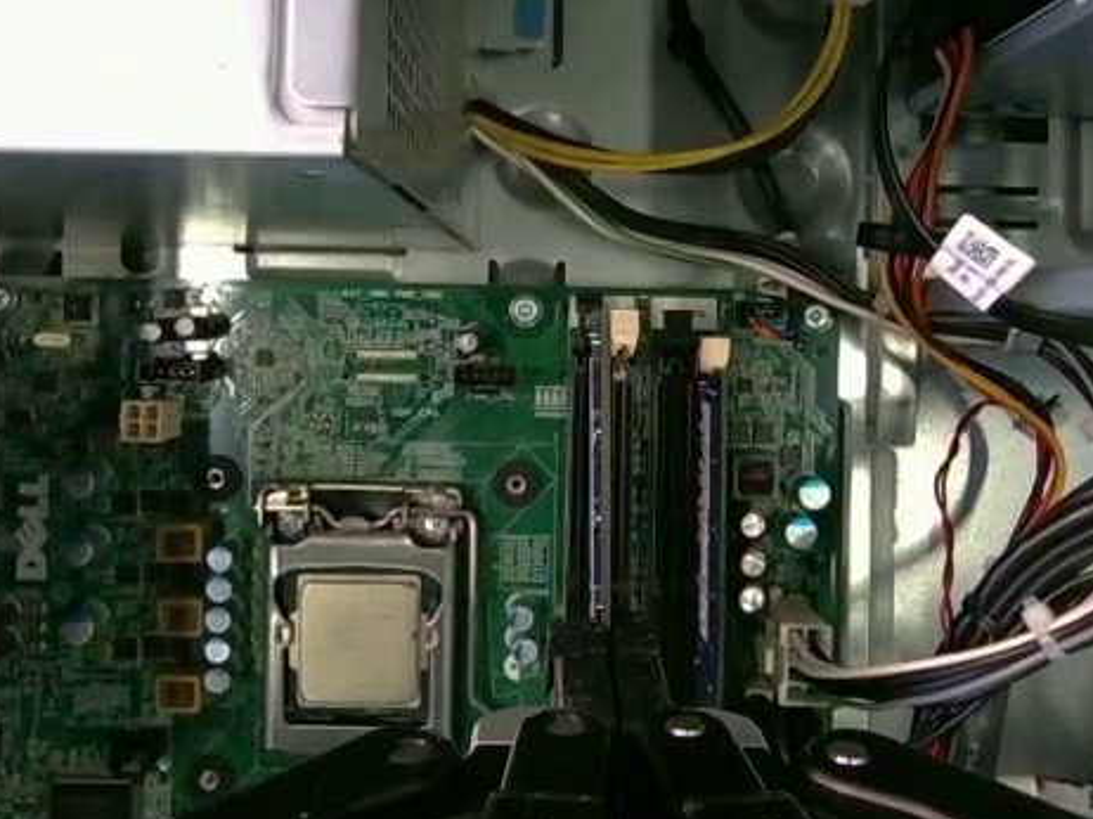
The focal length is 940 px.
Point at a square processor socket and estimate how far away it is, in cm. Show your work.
Location: (356, 649)
Endpoints: (357, 576), (357, 708)
Size in pixels = 708 − 576 = 132 px
Actual size ≈ 3.2 cm
Distance = focal length × actual size / size in pixels = 940 × 3.2 / 132 = 22.8 cm
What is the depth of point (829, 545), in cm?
23.0
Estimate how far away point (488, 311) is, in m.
0.23
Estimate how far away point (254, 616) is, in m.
0.23
